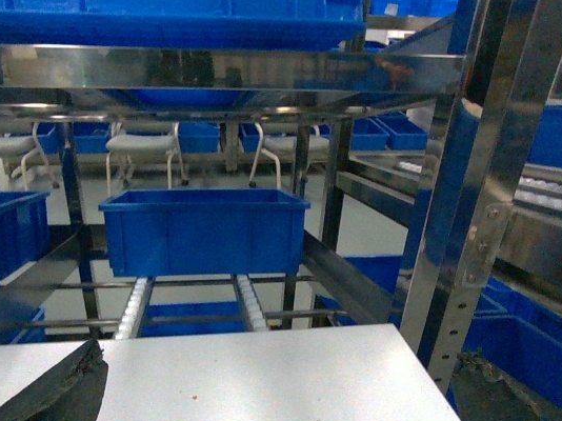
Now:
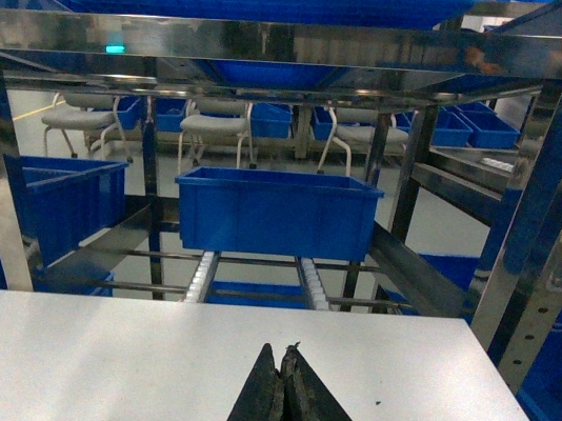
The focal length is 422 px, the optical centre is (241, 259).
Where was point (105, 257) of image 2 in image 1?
[29, 295]
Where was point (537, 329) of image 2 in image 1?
[459, 324]
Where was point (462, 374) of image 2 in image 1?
[396, 380]
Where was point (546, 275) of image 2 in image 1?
[461, 272]
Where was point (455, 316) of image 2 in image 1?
[385, 320]
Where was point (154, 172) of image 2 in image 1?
[78, 198]
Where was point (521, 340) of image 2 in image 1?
[447, 335]
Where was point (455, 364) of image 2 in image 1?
[388, 371]
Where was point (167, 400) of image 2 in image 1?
out of view
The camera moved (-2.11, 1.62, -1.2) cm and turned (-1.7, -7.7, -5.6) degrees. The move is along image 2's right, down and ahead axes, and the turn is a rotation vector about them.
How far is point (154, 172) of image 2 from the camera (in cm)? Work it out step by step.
In image 1: (78, 198)
Lens distortion: small
Without the rotation = (78, 198) rotated by (1.7, 7.7, 5.6) degrees = (147, 175)
Disparity in x = 147 − 154 = -7 px, too small to triangulate
Estimated depth ≈ 124.5 cm
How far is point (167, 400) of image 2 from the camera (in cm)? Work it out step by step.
In image 1: out of view, so can't triangulate
Estimated depth ≈ 43.7 cm
